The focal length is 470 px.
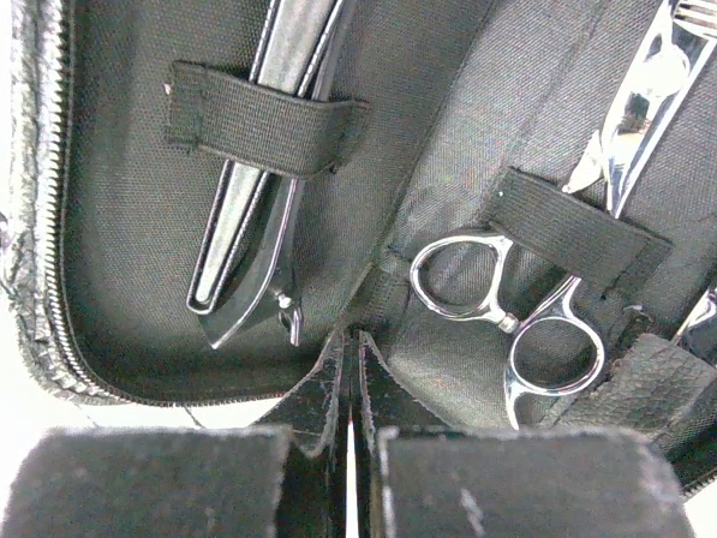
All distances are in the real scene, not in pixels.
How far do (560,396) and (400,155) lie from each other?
81 millimetres

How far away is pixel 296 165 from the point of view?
0.109m

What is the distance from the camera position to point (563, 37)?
0.107 metres

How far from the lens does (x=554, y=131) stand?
0.113m

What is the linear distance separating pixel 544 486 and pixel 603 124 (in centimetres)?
10.0

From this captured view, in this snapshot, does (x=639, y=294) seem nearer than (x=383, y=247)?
Yes

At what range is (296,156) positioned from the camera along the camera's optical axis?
108mm

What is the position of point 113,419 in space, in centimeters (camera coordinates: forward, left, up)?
(25.0, 13.2, -8.1)

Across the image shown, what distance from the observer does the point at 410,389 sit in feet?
0.503

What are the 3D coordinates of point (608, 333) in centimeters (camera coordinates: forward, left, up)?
(12.0, -6.5, -1.7)

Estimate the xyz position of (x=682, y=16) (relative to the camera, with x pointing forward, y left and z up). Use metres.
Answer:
(0.095, -0.066, 0.051)

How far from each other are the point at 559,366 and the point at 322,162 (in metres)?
0.085

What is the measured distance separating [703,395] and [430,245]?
3.00 inches

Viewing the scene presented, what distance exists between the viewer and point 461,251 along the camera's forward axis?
13.1 cm

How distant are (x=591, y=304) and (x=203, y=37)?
111mm

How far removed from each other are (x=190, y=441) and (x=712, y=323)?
12.0 cm

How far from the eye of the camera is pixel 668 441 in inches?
4.65

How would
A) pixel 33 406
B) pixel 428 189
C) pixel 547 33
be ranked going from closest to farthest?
pixel 547 33, pixel 428 189, pixel 33 406

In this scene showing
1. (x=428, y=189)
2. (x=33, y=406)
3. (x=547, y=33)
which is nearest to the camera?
(x=547, y=33)

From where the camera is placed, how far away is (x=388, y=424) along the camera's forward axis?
0.257 ft

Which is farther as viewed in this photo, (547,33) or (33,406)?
(33,406)

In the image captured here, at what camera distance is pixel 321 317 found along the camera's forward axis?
15.3cm
